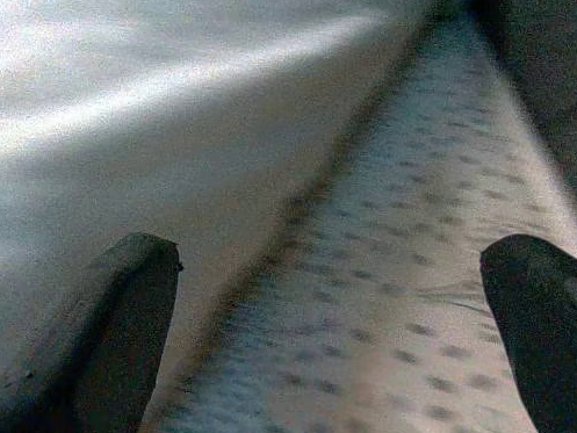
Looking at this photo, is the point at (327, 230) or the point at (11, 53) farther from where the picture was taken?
The point at (327, 230).
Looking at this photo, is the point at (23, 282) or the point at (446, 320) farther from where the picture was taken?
The point at (446, 320).
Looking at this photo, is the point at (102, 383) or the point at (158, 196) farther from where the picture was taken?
The point at (158, 196).
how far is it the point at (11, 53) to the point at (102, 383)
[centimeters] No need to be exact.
Around 10 centimetres.
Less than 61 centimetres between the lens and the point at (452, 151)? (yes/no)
Yes.
